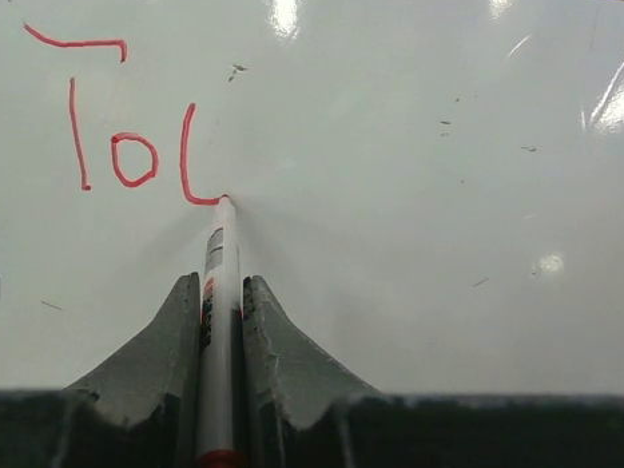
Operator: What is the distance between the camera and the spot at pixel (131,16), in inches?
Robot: About 7.8 in from the camera.
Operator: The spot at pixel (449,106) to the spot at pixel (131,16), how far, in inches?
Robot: Roughly 4.5 in in a straight line.
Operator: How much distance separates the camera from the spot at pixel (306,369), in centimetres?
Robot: Approximately 8.7 cm.
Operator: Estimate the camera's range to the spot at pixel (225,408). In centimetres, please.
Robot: 9.4 cm from the camera.
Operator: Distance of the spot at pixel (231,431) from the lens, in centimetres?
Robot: It's 8.9 cm away.
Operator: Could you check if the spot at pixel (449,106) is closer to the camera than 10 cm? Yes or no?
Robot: no
